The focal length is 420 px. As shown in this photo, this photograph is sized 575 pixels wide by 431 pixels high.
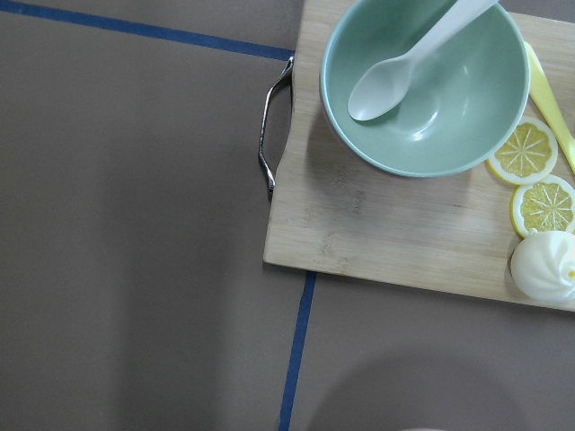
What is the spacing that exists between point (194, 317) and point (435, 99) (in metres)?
0.267

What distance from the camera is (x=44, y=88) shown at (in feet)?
1.162

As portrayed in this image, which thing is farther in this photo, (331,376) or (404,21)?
(331,376)

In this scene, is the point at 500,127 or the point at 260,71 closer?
the point at 500,127

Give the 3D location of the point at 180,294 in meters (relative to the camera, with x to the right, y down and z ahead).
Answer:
(-0.093, 0.070, 0.358)

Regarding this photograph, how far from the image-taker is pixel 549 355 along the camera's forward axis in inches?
14.20

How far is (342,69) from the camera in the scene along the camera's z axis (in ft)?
0.996

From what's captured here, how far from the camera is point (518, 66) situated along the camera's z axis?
10.99 inches

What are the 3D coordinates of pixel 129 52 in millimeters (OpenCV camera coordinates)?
(-136, -138, 355)

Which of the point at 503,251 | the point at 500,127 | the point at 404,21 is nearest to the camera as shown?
the point at 500,127

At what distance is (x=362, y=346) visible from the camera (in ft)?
1.179

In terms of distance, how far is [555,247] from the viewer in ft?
1.059

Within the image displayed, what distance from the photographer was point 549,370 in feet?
1.183

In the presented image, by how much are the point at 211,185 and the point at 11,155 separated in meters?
0.173

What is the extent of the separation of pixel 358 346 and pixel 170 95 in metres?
0.270

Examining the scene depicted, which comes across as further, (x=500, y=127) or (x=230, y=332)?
(x=230, y=332)

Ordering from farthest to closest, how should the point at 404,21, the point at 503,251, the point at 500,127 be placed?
the point at 503,251, the point at 404,21, the point at 500,127

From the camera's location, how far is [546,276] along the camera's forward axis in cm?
32.3

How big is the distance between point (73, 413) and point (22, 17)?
34.4 cm

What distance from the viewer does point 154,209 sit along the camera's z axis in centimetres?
35.7

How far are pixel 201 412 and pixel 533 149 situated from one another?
0.359 metres

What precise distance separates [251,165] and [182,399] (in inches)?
8.27

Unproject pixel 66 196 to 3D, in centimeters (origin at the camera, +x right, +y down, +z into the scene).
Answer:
(-19.1, -1.5, 35.6)
